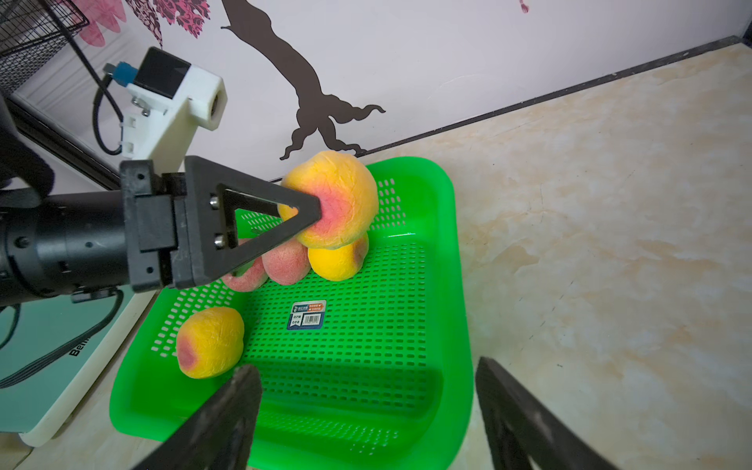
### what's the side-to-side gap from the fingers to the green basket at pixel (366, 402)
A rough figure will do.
2 mm left

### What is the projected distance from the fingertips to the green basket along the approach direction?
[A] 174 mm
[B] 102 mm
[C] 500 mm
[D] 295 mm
B

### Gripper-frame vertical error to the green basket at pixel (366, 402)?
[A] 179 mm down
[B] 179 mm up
A

